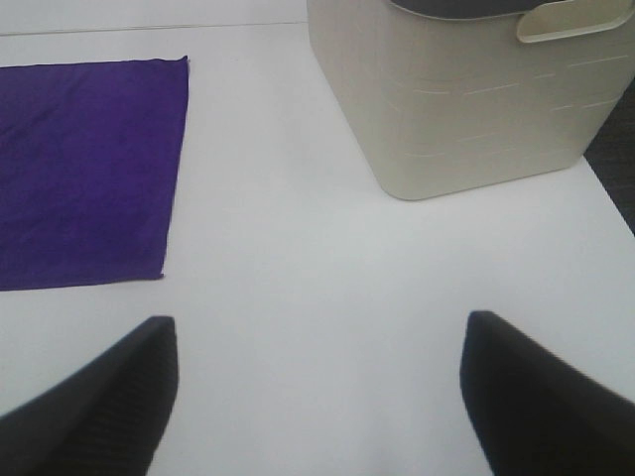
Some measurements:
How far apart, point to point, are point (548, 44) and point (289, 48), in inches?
14.9 inches

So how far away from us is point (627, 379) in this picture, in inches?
14.6 inches

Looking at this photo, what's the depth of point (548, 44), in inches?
13.8 inches

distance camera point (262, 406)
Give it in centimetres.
35.0 centimetres

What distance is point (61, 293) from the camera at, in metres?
0.407 metres

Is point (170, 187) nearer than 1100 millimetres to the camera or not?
Yes

